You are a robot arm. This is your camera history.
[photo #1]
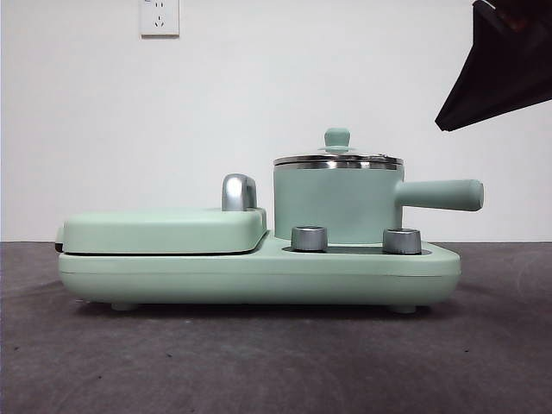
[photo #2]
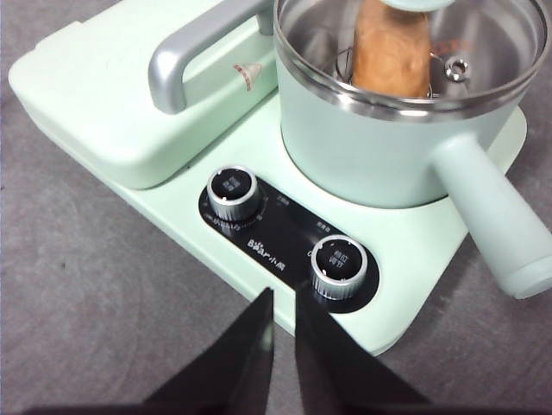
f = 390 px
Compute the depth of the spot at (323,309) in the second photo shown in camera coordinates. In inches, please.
4.1 in
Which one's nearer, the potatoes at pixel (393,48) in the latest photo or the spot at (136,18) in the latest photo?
the potatoes at pixel (393,48) in the latest photo
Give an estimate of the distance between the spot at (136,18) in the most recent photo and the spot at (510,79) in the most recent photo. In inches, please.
11.6 in
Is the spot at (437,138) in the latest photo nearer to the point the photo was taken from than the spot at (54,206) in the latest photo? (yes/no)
yes
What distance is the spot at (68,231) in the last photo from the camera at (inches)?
12.9 in
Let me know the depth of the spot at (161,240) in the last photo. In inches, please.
12.6 in
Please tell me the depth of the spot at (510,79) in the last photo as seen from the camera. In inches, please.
9.2 in
